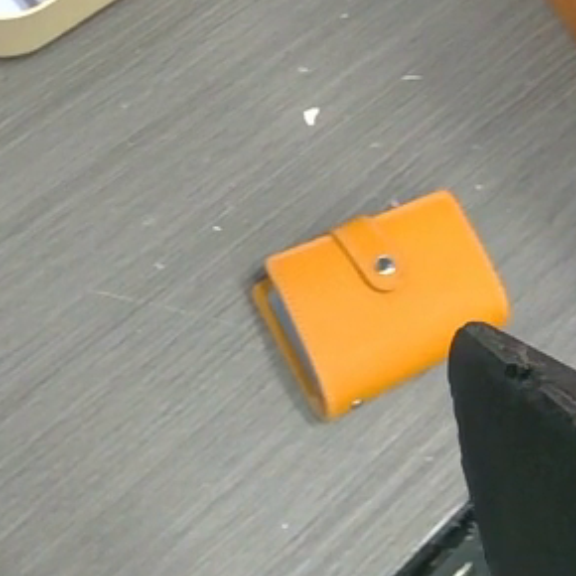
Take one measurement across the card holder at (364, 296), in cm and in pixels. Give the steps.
Physical span: about 7.6 cm
Opposite edges: (343, 225), (420, 371)
Apparent span = sqrt((420 - 343)^2 + (371 - 225)^2) = 165 px
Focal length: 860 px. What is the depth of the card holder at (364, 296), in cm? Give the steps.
Distance = focal length * physical span / apparent span = 860 * 7.6 / 165 = 39.6 cm
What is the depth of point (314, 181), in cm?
43.7
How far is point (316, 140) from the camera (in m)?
0.446
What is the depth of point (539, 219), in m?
0.453
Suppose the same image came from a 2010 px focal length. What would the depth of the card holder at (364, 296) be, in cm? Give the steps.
Distance = focal length * physical span / apparent span = 2010 * 7.6 / 165 = 92.6 cm
